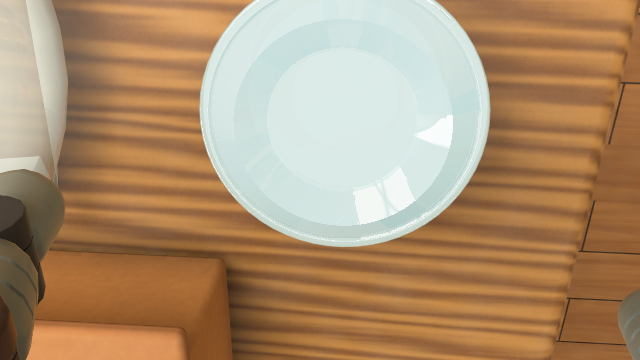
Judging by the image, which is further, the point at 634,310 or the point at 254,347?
the point at 254,347

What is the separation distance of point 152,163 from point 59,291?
110 millimetres

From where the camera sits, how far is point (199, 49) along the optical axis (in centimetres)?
36.6

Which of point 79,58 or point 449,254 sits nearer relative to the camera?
point 79,58

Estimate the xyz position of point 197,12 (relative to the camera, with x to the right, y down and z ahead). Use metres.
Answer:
(-0.078, -0.107, 0.355)

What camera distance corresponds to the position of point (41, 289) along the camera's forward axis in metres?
0.182

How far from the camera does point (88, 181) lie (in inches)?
16.31

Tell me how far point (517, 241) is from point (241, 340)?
238mm

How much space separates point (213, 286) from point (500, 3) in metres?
0.269

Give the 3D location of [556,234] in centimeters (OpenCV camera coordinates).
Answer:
(17.2, 4.0, 40.7)

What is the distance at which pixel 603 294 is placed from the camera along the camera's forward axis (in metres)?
1.304

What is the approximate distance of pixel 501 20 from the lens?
1.132ft

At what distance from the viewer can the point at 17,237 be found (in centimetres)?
16.7

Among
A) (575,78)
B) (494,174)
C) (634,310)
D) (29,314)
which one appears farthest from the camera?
(494,174)

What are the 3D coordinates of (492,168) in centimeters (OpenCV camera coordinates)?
(12.0, -0.8, 38.8)

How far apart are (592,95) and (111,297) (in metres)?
0.349

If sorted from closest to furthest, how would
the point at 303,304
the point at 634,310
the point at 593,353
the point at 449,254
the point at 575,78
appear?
the point at 634,310 → the point at 575,78 → the point at 449,254 → the point at 303,304 → the point at 593,353

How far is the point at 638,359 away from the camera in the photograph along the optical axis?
191 millimetres

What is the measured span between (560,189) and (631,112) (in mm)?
863

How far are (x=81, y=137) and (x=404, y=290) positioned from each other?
26.7 centimetres

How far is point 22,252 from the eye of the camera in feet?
0.540

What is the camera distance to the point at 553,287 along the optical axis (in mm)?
427

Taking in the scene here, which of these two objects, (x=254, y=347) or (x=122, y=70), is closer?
(x=122, y=70)
